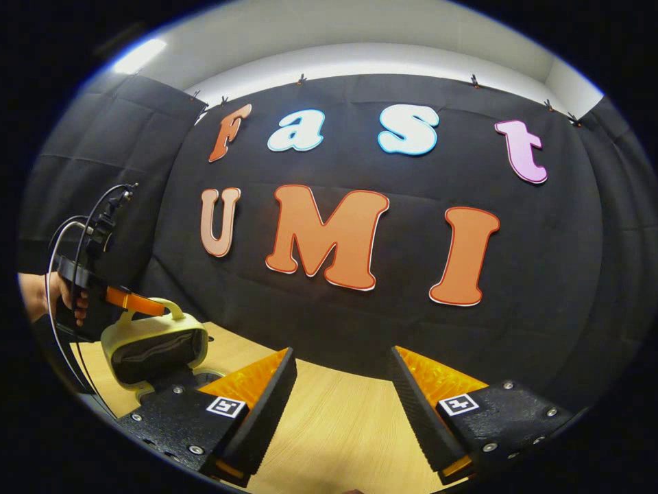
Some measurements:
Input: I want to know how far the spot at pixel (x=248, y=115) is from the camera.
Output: About 79.8 cm from the camera.
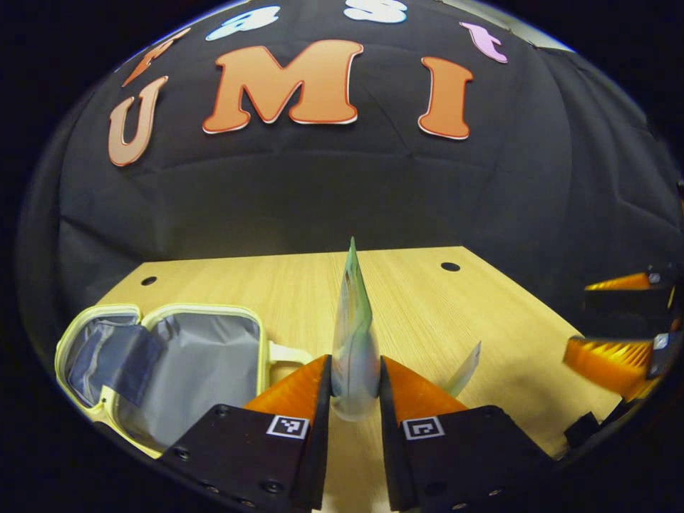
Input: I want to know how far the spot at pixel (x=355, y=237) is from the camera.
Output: About 66.3 cm from the camera.
